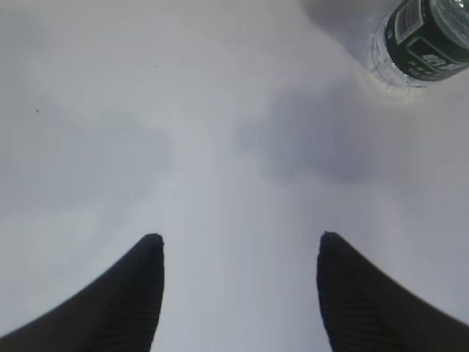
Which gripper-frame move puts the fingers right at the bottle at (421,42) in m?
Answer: You'd move 0.103 metres right, 0.063 metres up and 0.118 metres forward.
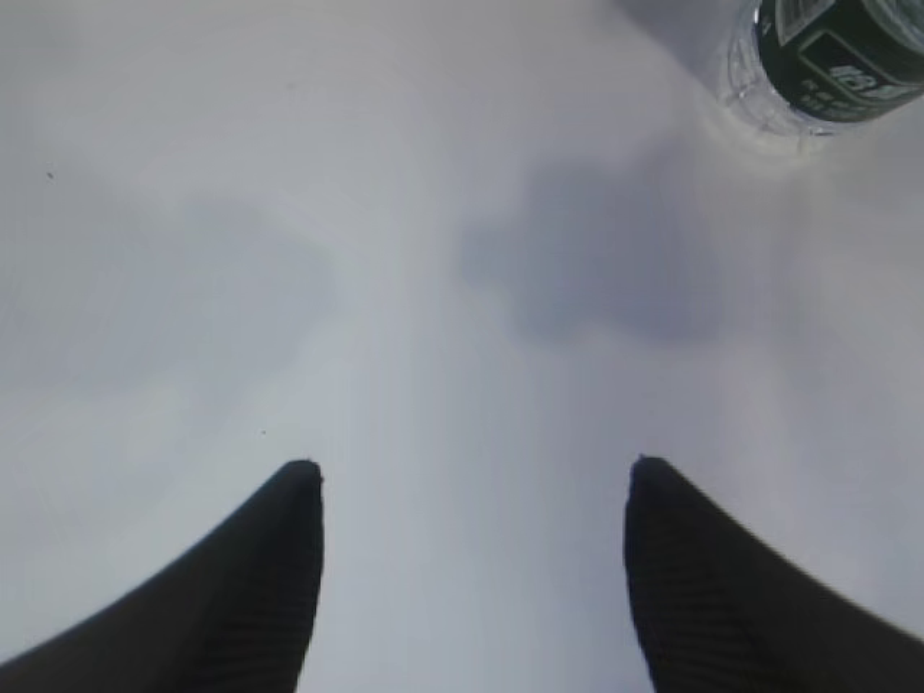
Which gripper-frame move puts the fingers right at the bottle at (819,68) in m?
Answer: You'd move 0.103 metres right, 0.067 metres up and 0.126 metres forward.
